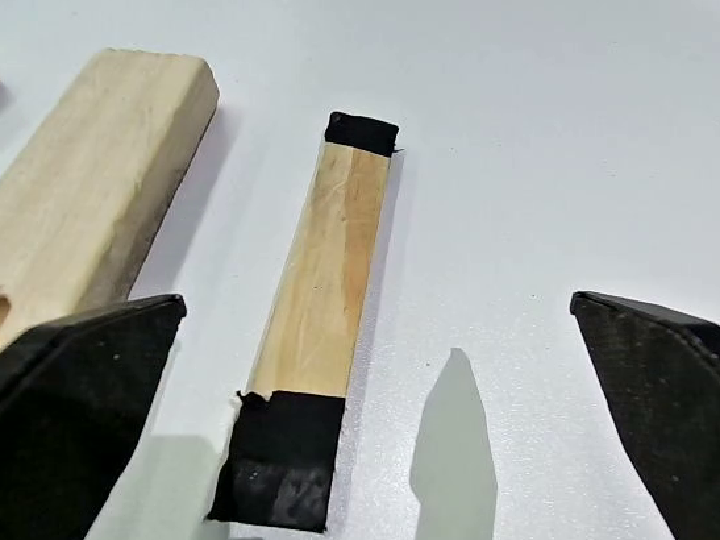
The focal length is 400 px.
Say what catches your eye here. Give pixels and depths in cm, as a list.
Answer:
- crossbar (321, 264): 12.9 cm
- table (566, 106): 20.3 cm

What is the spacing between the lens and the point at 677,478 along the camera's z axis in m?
0.064

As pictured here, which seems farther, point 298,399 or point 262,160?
point 262,160

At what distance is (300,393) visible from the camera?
109mm

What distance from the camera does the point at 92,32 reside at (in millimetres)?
187

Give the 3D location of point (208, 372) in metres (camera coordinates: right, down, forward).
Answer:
(-0.046, 0.031, 0.122)

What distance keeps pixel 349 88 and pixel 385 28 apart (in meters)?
0.051

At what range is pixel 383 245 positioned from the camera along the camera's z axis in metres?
0.153

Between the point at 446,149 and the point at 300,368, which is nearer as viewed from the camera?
the point at 300,368

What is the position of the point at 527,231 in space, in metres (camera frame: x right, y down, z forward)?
(0.069, -0.016, 0.164)

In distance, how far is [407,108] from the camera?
18.9 cm

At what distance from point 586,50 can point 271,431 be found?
0.255m

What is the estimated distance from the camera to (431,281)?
14.8 centimetres

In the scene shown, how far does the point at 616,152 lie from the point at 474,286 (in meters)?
0.110

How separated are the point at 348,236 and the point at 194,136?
76mm

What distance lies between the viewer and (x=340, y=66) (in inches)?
7.74

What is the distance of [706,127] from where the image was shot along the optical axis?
8.25 inches

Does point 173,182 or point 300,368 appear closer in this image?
point 300,368
